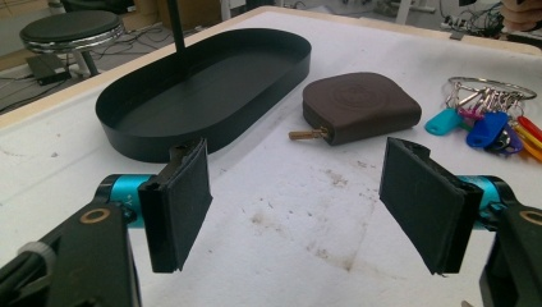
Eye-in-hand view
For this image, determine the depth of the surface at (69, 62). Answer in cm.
178 centimeters.
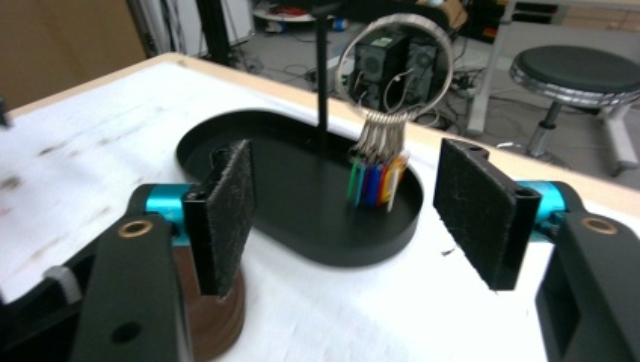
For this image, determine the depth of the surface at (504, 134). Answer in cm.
155 centimeters.
